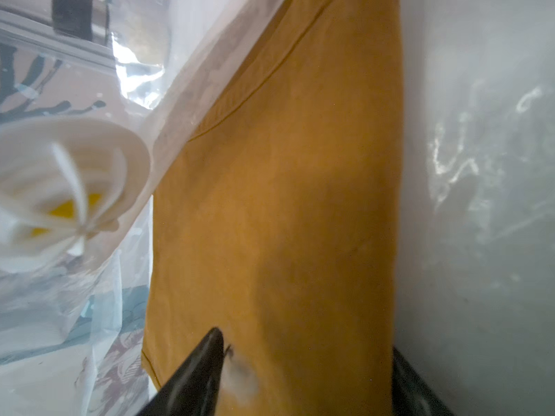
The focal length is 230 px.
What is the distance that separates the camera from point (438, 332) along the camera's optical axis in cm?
7.7

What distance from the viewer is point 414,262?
8.4 centimetres

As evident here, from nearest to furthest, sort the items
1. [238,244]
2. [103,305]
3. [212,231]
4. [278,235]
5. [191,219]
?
[278,235] < [238,244] < [212,231] < [191,219] < [103,305]

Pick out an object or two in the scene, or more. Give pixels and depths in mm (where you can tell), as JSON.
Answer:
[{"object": "round white valve", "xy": [47, 187]}, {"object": "mustard trousers", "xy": [281, 215], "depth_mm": 109}]

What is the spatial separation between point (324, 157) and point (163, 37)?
1.313ft

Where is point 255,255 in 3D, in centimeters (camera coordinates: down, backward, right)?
(2.3, -12.4, -1.1)

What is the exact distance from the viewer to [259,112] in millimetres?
122

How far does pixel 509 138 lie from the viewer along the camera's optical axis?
63mm

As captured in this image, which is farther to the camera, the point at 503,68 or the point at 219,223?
the point at 219,223

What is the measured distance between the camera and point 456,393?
73 millimetres

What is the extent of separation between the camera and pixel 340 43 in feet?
0.285

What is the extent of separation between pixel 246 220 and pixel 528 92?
11.6cm

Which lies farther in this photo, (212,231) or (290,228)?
(212,231)

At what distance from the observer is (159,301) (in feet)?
0.771

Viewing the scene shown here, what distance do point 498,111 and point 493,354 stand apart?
0.067m

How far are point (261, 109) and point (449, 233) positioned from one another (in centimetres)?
9.8

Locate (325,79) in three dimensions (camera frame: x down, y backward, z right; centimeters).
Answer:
(-4.8, -9.1, 2.0)

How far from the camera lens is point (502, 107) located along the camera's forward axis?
0.064 m
